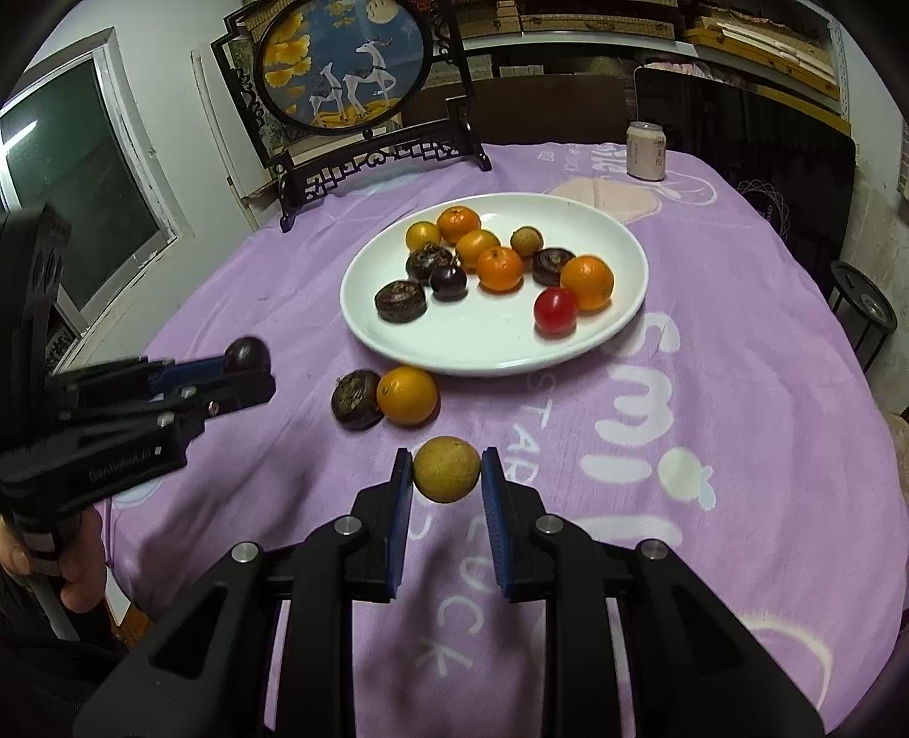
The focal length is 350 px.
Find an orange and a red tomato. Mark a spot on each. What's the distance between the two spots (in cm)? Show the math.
Orange: at (588, 277), depth ≈ 22.2 cm
Red tomato: at (554, 308), depth ≈ 22.1 cm
Offset across the image ≈ 3.5 cm
Depth offset = 22.2 − 22.1 = 0.1 cm
Distance = √(offset across the image² + depth offset²) = √(3.5² + 0.1²) = 3.5 cm
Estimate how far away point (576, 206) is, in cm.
31.2
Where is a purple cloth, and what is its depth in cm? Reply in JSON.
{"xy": [724, 429], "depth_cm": 16.3}
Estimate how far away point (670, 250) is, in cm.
28.3
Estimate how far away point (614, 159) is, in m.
0.496
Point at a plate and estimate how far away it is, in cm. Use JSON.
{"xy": [484, 334], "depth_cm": 25.3}
